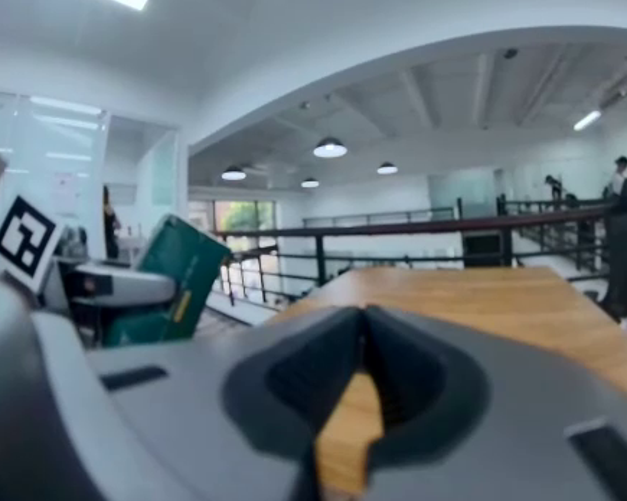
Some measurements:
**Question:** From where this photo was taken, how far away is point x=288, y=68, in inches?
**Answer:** 59.7in

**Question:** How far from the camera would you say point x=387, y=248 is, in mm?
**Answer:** 6274mm

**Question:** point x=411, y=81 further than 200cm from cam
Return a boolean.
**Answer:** true

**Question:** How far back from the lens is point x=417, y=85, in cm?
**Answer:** 311.4cm

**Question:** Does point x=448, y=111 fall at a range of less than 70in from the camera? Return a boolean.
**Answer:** false

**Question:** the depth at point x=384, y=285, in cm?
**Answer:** 89.6cm

